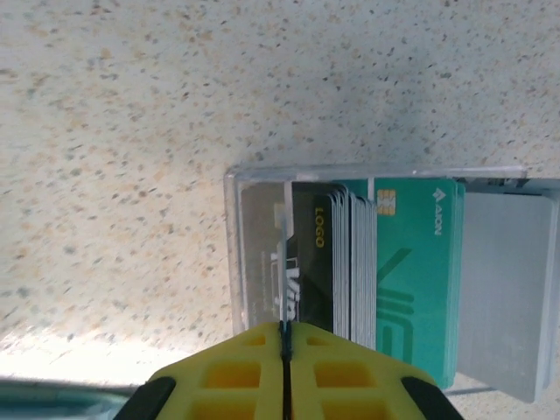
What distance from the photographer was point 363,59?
0.595 feet

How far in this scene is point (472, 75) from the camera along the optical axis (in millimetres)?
203

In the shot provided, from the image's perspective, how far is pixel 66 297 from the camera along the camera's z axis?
156 mm

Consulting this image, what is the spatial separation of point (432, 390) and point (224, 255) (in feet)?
0.424

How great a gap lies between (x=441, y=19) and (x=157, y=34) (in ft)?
0.506

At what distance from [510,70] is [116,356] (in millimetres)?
277

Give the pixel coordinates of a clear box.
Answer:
(241, 262)

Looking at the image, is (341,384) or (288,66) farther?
(288,66)

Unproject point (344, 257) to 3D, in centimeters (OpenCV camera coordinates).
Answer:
(2.4, 1.7, 13.0)

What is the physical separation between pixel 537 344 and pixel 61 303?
20.9cm

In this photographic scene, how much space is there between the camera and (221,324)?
7.07 inches

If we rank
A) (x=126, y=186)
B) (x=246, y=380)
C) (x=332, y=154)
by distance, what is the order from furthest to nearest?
(x=332, y=154) > (x=126, y=186) > (x=246, y=380)

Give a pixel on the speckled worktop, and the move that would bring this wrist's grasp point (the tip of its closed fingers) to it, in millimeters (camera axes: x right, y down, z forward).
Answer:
(131, 131), offset (-69, -72, 61)

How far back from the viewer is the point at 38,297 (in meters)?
0.153

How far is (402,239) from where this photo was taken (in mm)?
144

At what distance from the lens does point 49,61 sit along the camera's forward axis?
0.464 feet

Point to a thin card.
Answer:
(284,262)

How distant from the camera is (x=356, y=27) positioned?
0.178 metres

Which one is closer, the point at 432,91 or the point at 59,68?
the point at 59,68

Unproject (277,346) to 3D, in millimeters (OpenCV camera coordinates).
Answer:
(-1, 29, 75)
